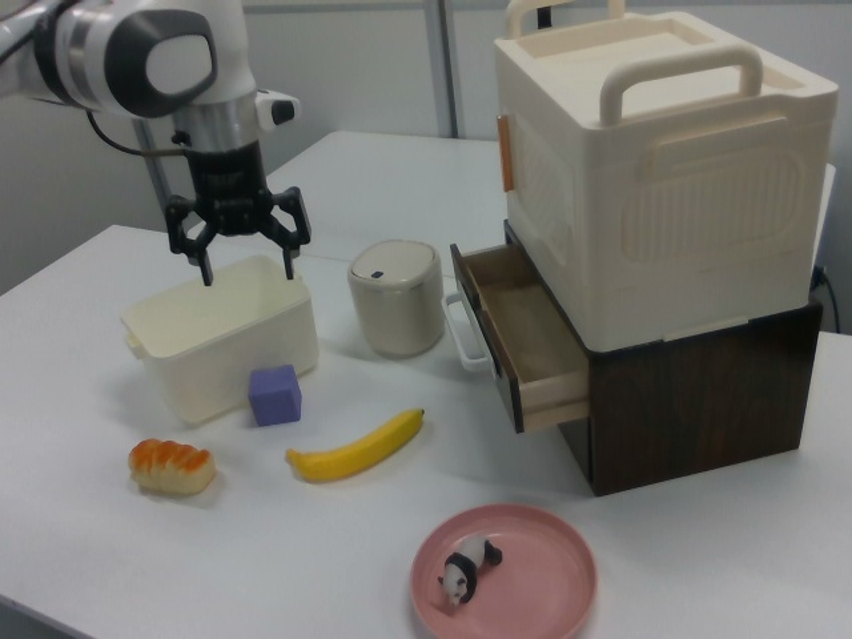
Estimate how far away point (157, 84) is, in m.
0.686
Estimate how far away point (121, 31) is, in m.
0.662
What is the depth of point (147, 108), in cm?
69.7
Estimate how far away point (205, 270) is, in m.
0.901
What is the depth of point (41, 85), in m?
0.723
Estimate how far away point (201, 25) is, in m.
0.714
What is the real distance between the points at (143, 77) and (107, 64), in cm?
2.9
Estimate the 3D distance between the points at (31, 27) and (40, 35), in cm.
1.5
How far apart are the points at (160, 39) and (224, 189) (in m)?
0.181
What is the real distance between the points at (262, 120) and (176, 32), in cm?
14.5
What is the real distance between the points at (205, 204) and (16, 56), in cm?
22.4
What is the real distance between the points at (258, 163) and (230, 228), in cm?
8.3
